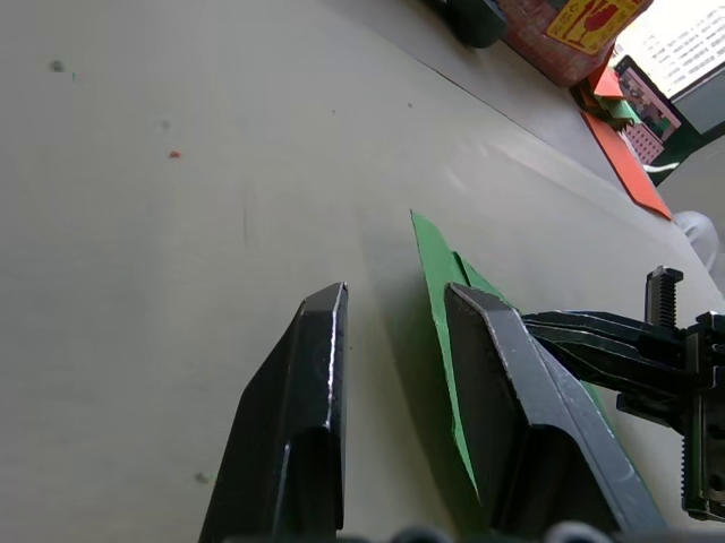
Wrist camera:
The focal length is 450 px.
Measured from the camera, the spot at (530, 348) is 7.1 cm away.
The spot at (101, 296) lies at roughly 11.1 cm from the camera.
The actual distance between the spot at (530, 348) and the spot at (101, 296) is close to 10.1 cm.
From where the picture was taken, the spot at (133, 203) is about 13.1 cm away.
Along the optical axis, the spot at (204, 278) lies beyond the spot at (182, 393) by 2.2 cm.
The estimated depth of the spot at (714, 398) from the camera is 18.4 cm.
